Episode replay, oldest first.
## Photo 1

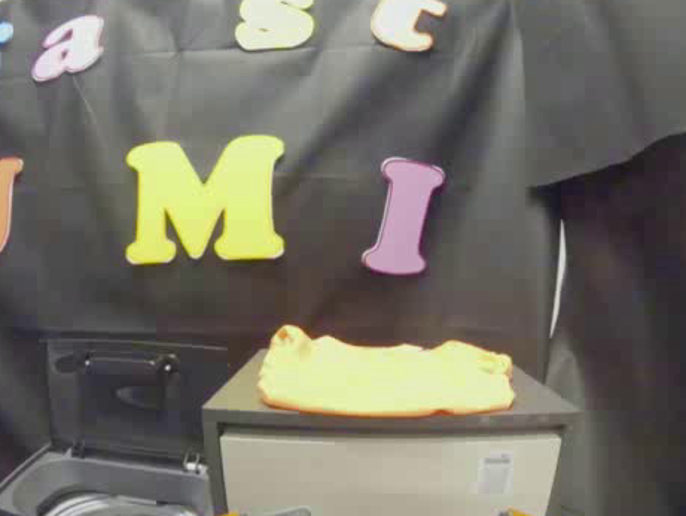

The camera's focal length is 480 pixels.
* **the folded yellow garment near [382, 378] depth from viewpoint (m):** 0.488
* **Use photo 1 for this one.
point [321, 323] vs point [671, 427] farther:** point [321, 323]
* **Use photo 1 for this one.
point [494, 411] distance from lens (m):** 0.436
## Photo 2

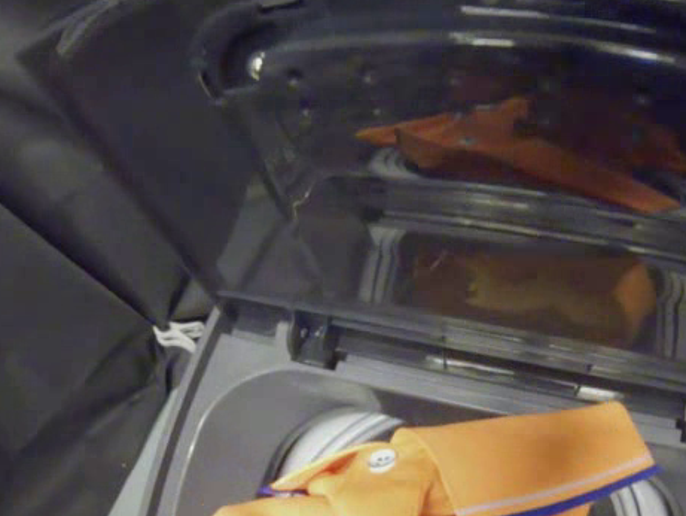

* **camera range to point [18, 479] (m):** 0.761
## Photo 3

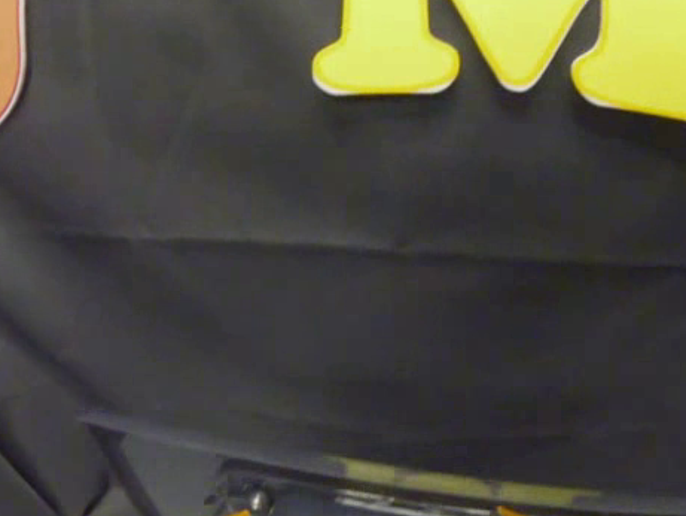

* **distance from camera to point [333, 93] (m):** 0.391
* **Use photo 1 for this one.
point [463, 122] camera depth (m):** 1.076
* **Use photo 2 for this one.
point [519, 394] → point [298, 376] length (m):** 0.119
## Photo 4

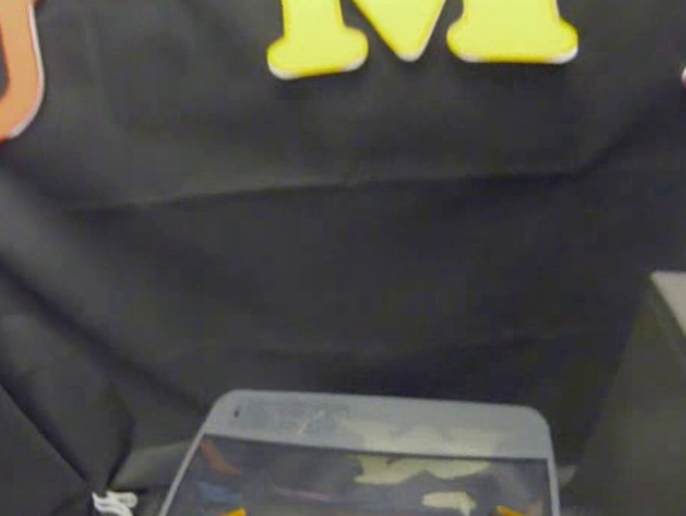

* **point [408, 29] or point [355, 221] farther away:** point [355, 221]
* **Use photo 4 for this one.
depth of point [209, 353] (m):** 0.826
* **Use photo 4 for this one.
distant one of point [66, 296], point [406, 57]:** point [66, 296]
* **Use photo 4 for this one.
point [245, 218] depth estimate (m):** 0.664
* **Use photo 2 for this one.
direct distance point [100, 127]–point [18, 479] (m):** 1.039
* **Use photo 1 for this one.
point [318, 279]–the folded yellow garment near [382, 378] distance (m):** 0.583
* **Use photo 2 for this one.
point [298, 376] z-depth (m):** 0.255
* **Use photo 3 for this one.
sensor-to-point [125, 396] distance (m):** 0.683
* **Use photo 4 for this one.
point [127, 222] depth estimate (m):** 0.681
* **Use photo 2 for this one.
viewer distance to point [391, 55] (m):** 0.111
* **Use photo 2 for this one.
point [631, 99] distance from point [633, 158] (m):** 0.023
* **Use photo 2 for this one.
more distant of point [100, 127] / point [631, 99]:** point [100, 127]
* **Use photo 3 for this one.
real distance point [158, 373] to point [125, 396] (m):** 0.110
